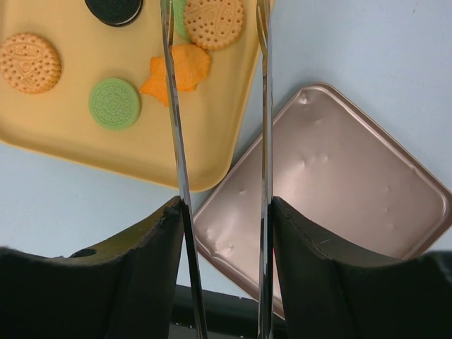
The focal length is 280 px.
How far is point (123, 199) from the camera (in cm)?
25.7
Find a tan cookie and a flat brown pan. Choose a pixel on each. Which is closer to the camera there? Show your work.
Tan cookie: pixel (214, 21), depth ~ 21.0 cm
Flat brown pan: pixel (339, 183), depth ~ 24.8 cm
Comparison: 21.0 < 24.8
Closer to the camera: tan cookie
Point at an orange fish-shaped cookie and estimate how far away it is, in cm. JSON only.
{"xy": [176, 70], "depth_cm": 21.9}
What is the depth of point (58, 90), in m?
0.239
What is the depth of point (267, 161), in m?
0.244
